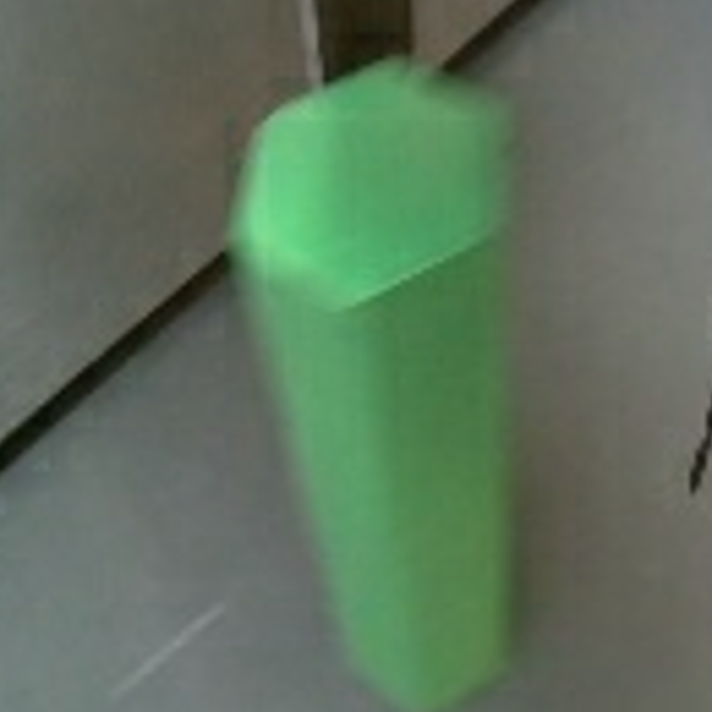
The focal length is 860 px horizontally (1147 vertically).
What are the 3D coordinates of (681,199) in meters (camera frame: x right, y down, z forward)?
(0.103, -0.037, 0.263)

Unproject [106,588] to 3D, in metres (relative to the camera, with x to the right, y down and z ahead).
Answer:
(-0.061, 0.044, 0.221)

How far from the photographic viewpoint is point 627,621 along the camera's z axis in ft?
0.636

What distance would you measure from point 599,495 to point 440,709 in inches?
2.32

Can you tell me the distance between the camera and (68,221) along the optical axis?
251 mm

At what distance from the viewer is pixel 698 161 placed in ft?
0.893

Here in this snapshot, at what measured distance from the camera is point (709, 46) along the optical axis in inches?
11.90

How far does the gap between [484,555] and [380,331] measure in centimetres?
5.6

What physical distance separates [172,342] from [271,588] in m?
0.074

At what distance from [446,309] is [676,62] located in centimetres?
21.8

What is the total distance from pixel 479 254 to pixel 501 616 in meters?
0.080

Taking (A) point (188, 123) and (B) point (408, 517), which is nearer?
(B) point (408, 517)

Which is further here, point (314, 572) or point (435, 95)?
point (314, 572)

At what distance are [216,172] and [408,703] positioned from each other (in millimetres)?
139

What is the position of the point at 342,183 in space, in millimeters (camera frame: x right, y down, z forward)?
(-2, -19, 128)

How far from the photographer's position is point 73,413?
253mm

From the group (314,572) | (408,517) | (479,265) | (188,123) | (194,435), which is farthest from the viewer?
(188,123)

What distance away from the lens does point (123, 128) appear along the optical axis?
258 millimetres

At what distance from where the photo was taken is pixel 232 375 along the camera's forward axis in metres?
0.252

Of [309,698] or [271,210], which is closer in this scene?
[271,210]

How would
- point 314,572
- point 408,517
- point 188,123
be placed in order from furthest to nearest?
point 188,123 > point 314,572 > point 408,517

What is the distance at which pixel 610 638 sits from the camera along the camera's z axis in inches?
7.57

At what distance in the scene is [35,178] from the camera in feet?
0.813
